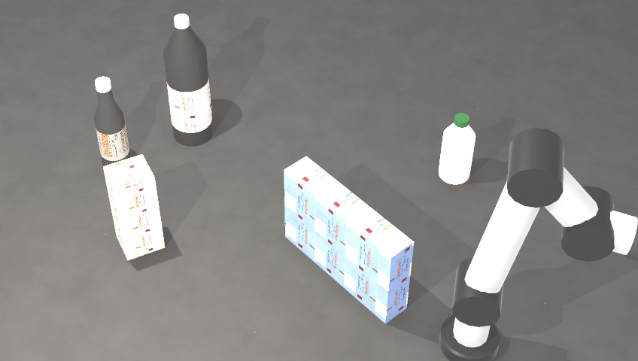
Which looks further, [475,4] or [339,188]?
[475,4]

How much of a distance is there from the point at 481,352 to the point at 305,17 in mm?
1065

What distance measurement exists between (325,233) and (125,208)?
0.375 meters

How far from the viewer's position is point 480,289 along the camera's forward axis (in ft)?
5.855

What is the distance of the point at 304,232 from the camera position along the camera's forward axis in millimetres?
2052

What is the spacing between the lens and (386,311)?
6.407 feet

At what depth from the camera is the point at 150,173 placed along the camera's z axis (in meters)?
1.966

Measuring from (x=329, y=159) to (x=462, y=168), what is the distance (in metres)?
0.287

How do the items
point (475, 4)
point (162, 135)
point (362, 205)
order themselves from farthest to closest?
point (475, 4), point (162, 135), point (362, 205)

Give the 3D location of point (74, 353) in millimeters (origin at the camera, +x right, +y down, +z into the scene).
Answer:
(-441, 314, 1927)

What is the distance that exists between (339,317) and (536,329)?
1.199 feet

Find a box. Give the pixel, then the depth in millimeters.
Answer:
[135,206], 1988 millimeters

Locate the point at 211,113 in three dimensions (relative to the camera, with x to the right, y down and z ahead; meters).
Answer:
(-0.231, -0.144, 2.297)

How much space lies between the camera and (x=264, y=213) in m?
2.169

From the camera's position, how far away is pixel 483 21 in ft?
8.596

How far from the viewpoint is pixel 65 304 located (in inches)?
78.90

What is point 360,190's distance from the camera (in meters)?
2.217

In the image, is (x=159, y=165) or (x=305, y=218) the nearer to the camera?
(x=305, y=218)
